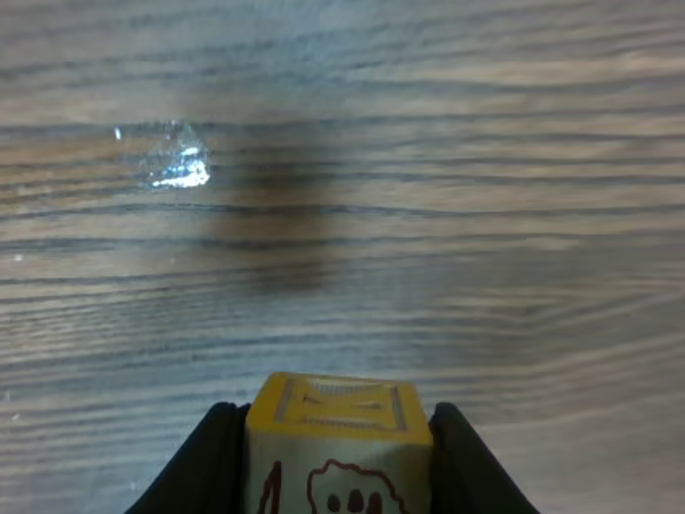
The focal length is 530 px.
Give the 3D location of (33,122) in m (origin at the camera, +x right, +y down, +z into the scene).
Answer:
(-0.081, -0.035, 0.133)

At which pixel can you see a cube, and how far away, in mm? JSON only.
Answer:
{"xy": [341, 479], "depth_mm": 77}

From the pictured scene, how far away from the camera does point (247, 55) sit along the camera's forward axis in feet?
0.452

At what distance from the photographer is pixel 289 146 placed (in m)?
0.145

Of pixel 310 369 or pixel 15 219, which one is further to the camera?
pixel 310 369

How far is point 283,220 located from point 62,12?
7.8 cm

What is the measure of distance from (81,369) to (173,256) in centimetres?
4.3

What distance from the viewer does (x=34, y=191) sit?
0.137 m

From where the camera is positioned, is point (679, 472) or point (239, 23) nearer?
point (239, 23)

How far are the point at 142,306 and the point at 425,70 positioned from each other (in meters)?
0.104

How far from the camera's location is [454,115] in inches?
5.90

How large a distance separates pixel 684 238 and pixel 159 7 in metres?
0.170

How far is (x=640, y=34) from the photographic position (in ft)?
0.501

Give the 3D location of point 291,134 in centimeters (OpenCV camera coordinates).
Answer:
(-1.4, -3.4, 14.4)

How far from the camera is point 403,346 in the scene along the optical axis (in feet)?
0.534

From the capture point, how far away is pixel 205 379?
6.11 inches

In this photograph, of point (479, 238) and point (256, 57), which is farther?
point (479, 238)

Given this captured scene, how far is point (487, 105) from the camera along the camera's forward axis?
0.494 ft
